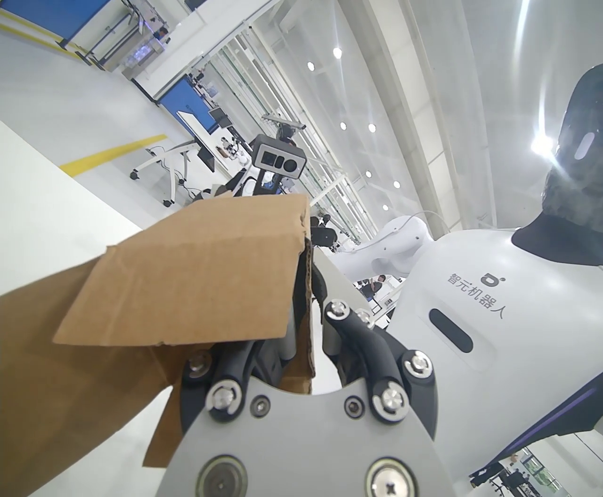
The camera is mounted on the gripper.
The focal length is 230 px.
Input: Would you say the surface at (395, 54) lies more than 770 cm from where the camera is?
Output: No
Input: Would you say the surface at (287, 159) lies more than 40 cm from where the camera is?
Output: No
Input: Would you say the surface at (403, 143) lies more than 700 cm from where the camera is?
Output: No
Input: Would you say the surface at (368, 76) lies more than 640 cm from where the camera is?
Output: No
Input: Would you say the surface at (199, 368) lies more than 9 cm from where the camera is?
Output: No
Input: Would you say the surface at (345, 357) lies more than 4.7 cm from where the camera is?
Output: Yes
